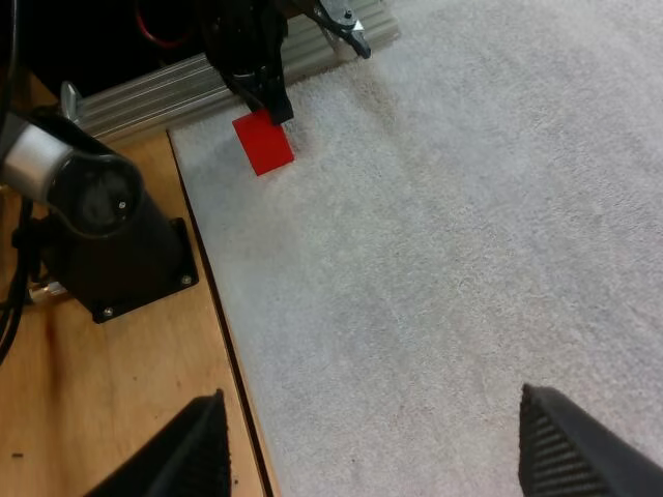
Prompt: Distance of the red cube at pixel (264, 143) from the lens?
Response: 0.565 m.

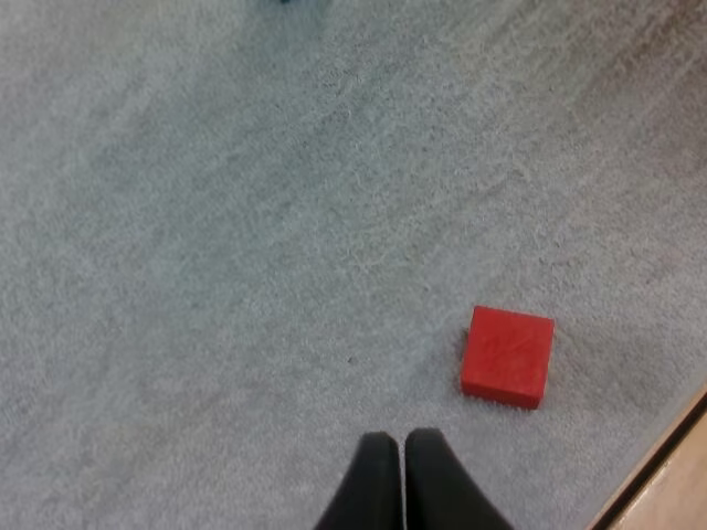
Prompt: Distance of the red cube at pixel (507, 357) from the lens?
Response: 0.324 m.

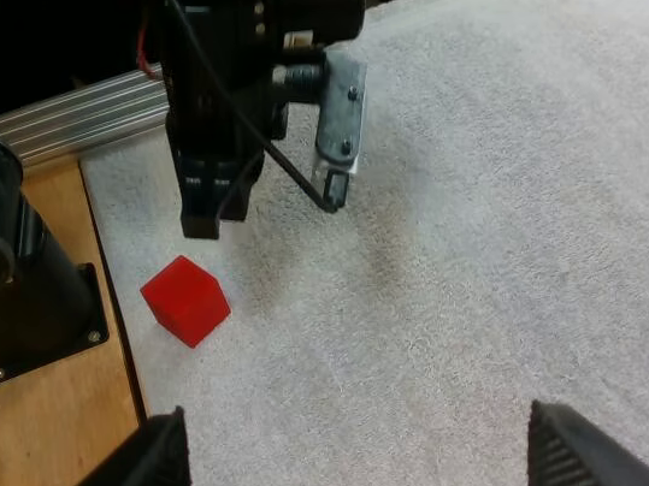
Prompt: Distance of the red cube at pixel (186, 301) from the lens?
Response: 0.484 m.

